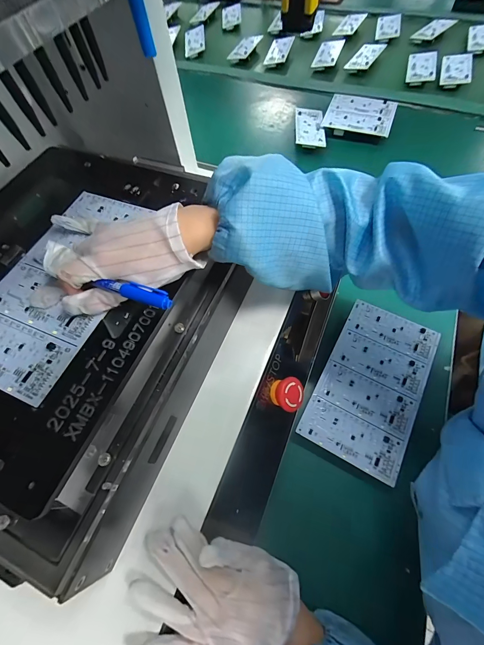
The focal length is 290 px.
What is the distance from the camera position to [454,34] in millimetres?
909

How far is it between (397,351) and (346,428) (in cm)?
13.7

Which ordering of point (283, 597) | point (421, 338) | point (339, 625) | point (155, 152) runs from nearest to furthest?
point (283, 597)
point (339, 625)
point (421, 338)
point (155, 152)

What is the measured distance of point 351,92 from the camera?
61.9cm

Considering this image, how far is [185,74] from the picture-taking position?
27.70 inches

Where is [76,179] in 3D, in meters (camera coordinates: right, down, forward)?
(-0.212, -0.183, 0.367)

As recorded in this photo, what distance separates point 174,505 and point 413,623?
0.876 ft

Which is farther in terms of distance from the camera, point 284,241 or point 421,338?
point 421,338

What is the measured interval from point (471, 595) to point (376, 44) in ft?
3.608

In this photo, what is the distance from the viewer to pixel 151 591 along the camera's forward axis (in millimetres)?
240

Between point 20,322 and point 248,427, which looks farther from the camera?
point 248,427

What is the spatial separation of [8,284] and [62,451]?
18.3cm

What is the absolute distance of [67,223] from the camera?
302 mm

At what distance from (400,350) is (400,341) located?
0.014m

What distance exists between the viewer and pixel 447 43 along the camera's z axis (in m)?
0.941

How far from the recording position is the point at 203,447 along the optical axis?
31.0cm

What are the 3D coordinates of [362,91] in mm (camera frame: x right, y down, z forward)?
(258, -495, 614)

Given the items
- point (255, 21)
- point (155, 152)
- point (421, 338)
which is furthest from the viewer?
point (255, 21)

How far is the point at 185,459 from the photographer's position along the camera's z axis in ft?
1.009

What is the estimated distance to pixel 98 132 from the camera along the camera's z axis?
484mm

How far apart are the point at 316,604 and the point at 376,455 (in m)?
0.168

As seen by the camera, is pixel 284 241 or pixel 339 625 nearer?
pixel 284 241

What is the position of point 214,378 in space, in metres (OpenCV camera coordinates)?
(-0.033, 0.065, 0.334)
